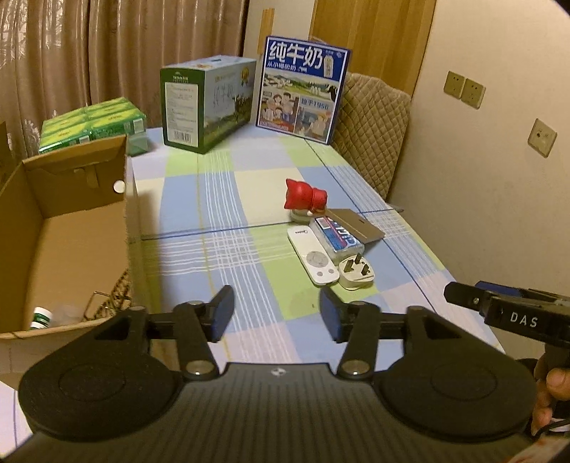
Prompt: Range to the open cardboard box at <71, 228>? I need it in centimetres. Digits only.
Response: 35.8

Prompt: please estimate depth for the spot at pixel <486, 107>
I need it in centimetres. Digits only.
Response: 61.1

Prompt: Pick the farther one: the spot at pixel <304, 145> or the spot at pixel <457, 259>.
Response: spot at pixel <457, 259>

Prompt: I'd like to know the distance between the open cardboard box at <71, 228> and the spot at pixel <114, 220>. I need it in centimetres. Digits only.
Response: 8.7

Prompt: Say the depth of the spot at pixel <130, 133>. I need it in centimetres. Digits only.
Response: 50.8

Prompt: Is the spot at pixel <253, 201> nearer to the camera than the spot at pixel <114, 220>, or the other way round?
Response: spot at pixel <114, 220>

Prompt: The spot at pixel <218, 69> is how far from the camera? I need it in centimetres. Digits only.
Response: 50.3

